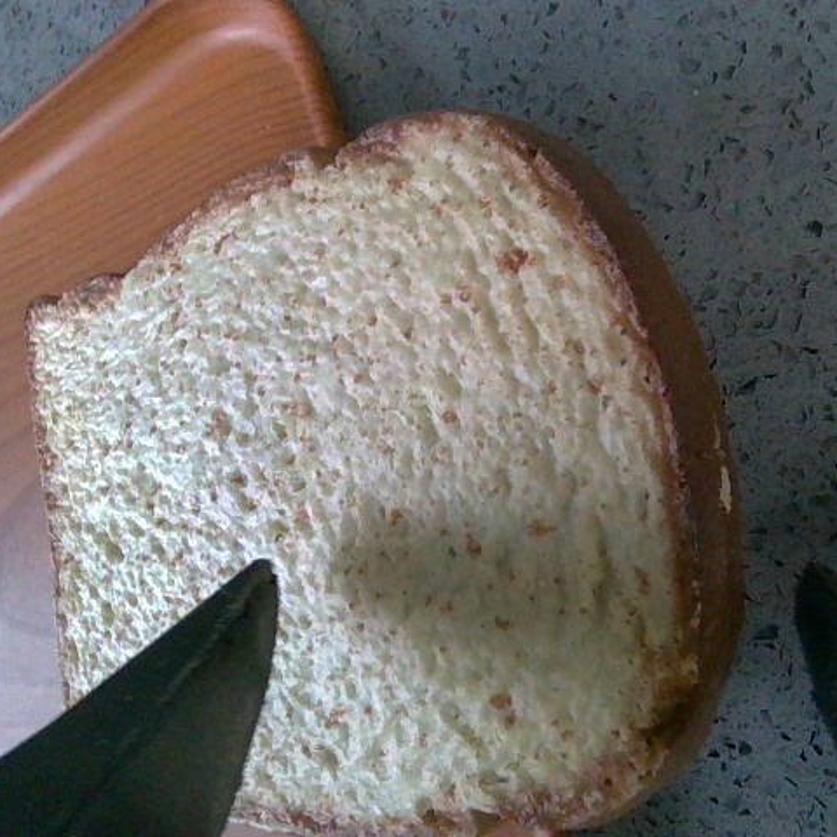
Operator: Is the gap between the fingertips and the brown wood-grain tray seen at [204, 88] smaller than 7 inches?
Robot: yes
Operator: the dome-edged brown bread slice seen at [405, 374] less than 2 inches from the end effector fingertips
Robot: yes
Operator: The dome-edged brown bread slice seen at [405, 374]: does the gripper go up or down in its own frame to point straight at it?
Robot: up
